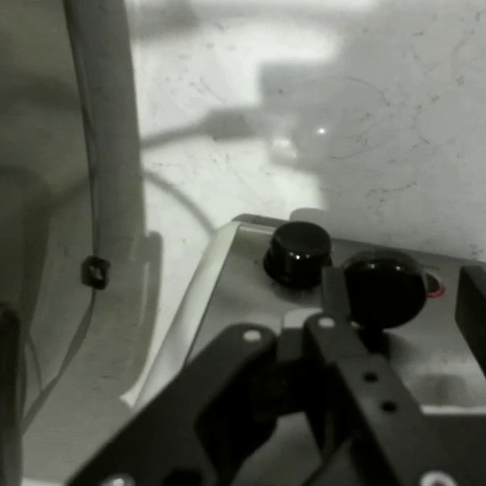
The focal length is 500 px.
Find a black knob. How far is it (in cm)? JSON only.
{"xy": [300, 250], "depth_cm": 19.9}
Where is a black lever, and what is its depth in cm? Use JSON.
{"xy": [390, 287], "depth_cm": 16.4}
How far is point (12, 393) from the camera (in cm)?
16.3
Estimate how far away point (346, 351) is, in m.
0.11
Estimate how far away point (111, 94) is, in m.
0.23
